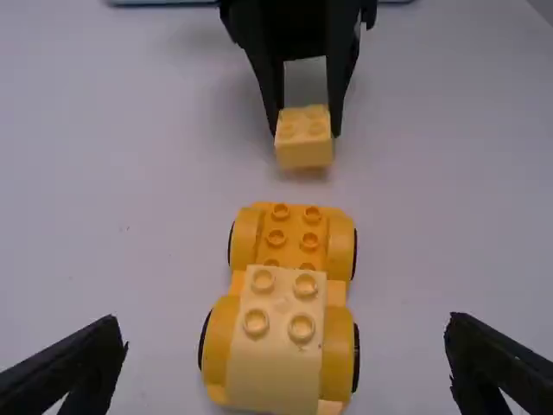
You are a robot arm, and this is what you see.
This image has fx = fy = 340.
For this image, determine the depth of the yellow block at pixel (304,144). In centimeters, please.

Estimated at 19.2 cm.

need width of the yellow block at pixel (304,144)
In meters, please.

That'd be about 0.033 m.

